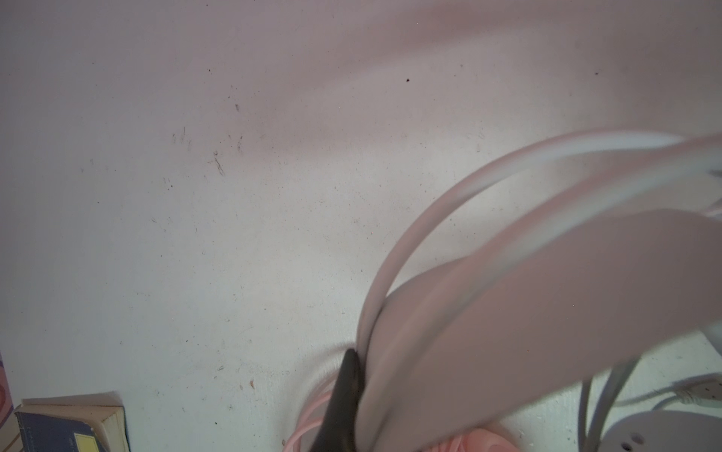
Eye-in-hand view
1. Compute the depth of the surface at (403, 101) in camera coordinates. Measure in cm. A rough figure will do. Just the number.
21
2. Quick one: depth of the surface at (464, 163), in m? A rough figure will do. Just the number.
0.21
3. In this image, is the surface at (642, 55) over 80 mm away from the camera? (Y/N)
Y.
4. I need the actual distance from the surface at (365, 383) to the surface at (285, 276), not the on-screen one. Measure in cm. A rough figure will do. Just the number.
17
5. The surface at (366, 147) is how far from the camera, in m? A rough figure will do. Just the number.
0.22
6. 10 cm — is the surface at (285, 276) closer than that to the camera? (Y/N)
N.
